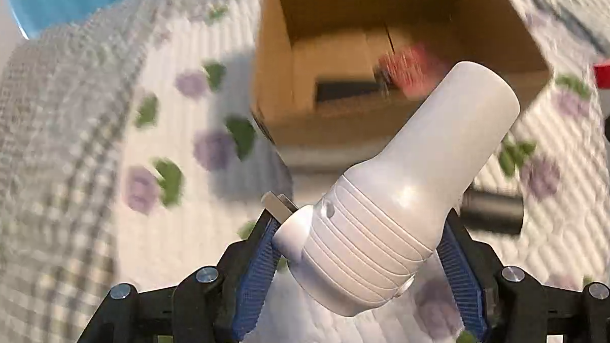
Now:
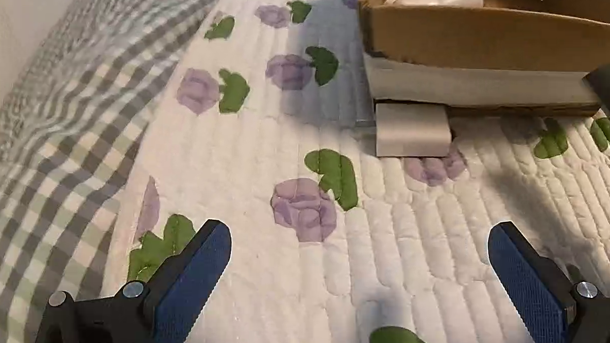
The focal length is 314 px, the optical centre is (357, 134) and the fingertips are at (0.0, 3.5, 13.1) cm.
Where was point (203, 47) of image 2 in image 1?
[136, 139]
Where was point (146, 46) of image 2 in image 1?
[87, 152]
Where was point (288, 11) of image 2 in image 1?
[204, 76]
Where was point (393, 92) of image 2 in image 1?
[300, 163]
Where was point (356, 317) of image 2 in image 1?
out of view
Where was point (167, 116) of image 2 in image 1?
[124, 224]
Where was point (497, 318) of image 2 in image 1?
out of view
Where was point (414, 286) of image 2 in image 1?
[341, 326]
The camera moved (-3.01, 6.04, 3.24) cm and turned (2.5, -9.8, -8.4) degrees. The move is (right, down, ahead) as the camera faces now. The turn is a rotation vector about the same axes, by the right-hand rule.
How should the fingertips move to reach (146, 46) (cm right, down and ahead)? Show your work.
Match in image 1: (87, 152)
Lens distortion: too large to triangulate
Depth by eye ≈ 19.1 cm
Right of the camera ≈ -16.0 cm
Down from the camera ≈ -6.6 cm
From the fingertips = (right, down, depth) - fingertips = (-16.0, -6.6, 19.1) - (0.0, 3.5, 13.1) = (-16.0, -10.1, 6.0) cm
Would the fingertips close on that exact spot? no
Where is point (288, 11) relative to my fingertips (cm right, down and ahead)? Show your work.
Match in image 1: (204, 76)
Lens distortion: large, but it mostly cancels out here
Corrected for the turn = (204, 76) rotated by (-2.5, 9.8, 8.4) degrees = (275, 77)
Disparity in y = 77 - 11 = 66 px
Pixels from centre = 77 - 134 = -57 px
Depth = (focal length × move down - pixels from centre × move ahead) / disparity = (314 × 6.04 - (-57) × 3.24) / 66 = (1896.56 - (-184.68)) / 66 = 2081.24 / 66 = 31.5 cm
Right of the camera ≈ -7.5 cm
Down from the camera ≈ -13.3 cm
From the fingertips = (right, down, depth) - fingertips = (-7.5, -13.3, 31.5) - (0.0, 3.5, 13.1) = (-7.5, -16.8, 18.4) cm
Would the fingertips close on that exact spot? no
